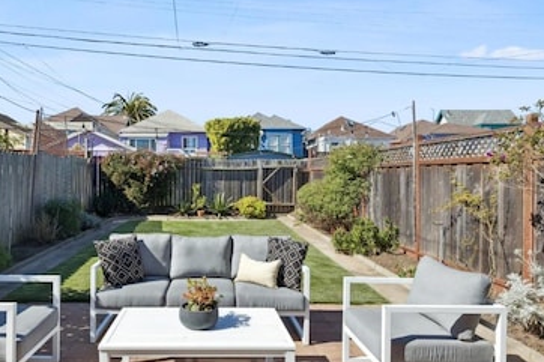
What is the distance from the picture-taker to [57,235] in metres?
11.0

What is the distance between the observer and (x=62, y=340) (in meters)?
4.69

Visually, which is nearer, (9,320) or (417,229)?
(9,320)

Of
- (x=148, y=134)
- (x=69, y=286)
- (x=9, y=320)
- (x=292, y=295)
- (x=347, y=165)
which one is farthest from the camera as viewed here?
(x=148, y=134)

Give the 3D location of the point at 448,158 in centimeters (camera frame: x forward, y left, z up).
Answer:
(791, -245, 31)

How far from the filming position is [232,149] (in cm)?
3496

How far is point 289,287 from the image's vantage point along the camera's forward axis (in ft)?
16.8

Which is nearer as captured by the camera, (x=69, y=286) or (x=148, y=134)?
(x=69, y=286)

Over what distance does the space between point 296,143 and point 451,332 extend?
36.2 m

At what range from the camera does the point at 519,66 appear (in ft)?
77.7

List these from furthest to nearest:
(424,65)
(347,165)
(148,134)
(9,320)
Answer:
(148,134), (424,65), (347,165), (9,320)

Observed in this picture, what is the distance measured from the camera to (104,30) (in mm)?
16854

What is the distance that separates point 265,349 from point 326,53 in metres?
16.7

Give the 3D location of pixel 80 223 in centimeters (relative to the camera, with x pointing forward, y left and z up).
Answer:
(1209, 441, -97)

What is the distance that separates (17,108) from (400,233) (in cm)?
1979

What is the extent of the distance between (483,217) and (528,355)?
7.40 ft

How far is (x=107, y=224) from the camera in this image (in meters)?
14.6

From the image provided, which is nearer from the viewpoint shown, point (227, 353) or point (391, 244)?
point (227, 353)

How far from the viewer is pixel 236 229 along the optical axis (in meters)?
13.9

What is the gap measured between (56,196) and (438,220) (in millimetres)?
8634

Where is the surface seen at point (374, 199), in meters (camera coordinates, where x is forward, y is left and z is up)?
(11.23, -2.05, -0.37)

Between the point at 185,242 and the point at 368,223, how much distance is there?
5.58 meters

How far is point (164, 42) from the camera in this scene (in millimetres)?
17407
